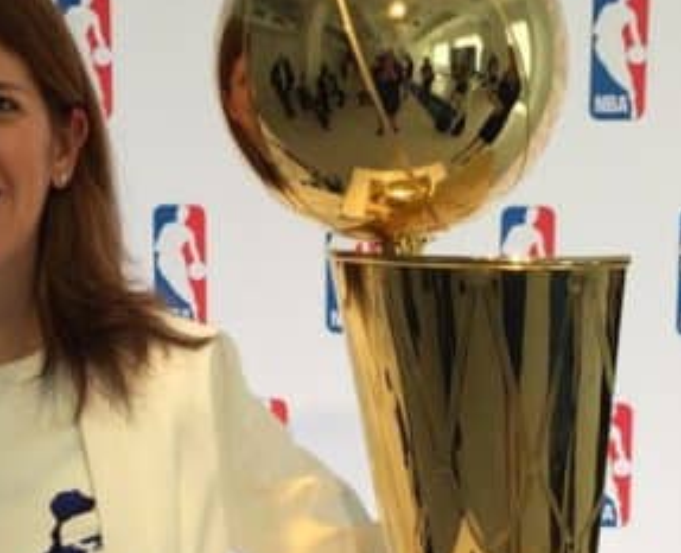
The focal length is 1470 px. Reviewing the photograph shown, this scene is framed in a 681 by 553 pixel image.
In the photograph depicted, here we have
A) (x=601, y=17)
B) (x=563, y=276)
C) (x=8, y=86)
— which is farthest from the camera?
(x=601, y=17)

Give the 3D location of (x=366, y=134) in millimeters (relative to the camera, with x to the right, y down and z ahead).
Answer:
(12, -66, 690)

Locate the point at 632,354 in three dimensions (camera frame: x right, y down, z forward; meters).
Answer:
(0.31, 0.08, 1.57)

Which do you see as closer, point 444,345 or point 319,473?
point 444,345

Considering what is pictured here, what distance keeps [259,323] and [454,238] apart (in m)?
0.23

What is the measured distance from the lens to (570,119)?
1547 millimetres

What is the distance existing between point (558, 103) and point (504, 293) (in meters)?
0.11

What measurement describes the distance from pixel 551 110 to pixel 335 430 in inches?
35.4

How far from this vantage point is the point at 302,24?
0.68 metres

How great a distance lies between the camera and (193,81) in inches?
61.3

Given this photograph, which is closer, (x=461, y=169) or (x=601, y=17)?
(x=461, y=169)

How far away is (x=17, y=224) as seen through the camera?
894 mm

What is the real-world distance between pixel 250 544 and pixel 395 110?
0.36 meters

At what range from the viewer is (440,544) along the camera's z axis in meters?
0.72

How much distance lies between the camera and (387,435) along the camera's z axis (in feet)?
2.39

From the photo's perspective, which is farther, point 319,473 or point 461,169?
point 319,473

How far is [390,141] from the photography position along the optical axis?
0.69m

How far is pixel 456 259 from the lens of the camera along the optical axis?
68 cm

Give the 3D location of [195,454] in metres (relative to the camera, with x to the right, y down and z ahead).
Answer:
(-0.09, 0.11, 0.93)

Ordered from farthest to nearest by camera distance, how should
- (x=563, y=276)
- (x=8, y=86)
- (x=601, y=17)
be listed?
(x=601, y=17) → (x=8, y=86) → (x=563, y=276)

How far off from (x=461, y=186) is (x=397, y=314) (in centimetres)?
7

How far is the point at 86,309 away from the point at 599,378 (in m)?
0.40

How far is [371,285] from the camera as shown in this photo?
704 mm
